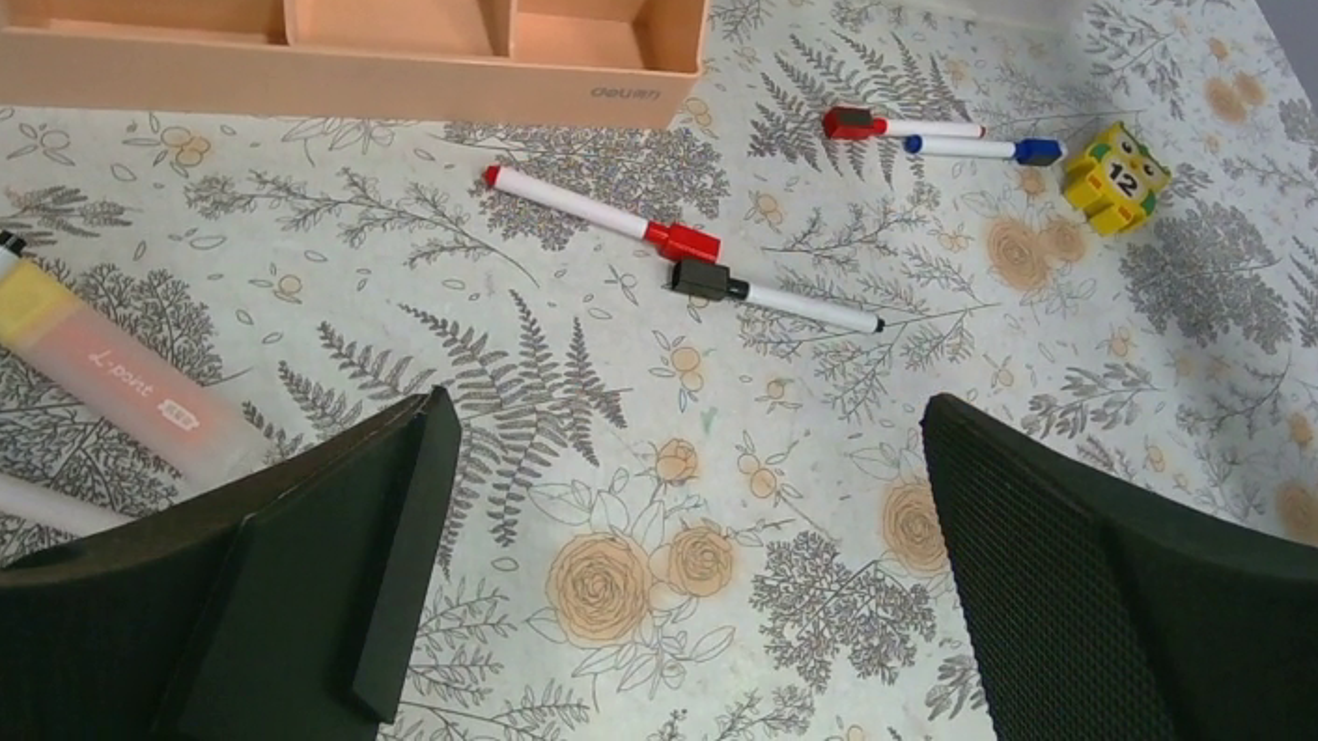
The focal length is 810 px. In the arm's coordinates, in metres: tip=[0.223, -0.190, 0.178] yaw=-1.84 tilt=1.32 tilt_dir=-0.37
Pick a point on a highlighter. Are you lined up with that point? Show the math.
Highlighter: pixel (32, 316)
Where the gripper would land if lowered vertically: (516, 531)
Offset right in the picture ≈ -0.157 m
Offset up in the picture ≈ 0.052 m
Picture right, in the arm's axes = (cos(yaw), sin(yaw)) = (cos(-1.84), sin(-1.84)) = (-0.266, -0.964)
Picture up, in the arm's axes = (-sin(yaw), cos(yaw)) = (0.964, -0.266)
Move = offset right × picture right + offset up × picture up = -0.157 × (-0.266, -0.964) + 0.052 × (0.964, -0.266) = (0.092, 0.138) m
Target = tip + move = (0.223, -0.190) + (0.092, 0.138) = (0.315, -0.052) m
Length of the move = √(0.092² + 0.138²) = 0.166 m
Lined up (within 0.02 m)? 0.166 ≥ 0.02, so no
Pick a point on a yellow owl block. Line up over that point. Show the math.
Yellow owl block: pixel (1115, 176)
Where the gripper would land if lowered vertically: (516, 531)
Offset right in the picture ≈ 0.328 m
Offset up in the picture ≈ 0.219 m
Picture right, in the arm's axes = (cos(yaw), sin(yaw)) = (cos(-1.84), sin(-1.84)) = (-0.266, -0.964)
Picture up, in the arm's axes = (-sin(yaw), cos(yaw)) = (0.964, -0.266)
Move = offset right × picture right + offset up × picture up = 0.328 × (-0.266, -0.964) + 0.219 × (0.964, -0.266) = (0.124, -0.374) m
Target = tip + move = (0.223, -0.190) + (0.124, -0.374) = (0.347, -0.564) m
Length of the move = √(0.124² + (-0.374)²) = 0.394 m
Already lined up (within 0.02 m)? 0.394 ≥ 0.02, so no
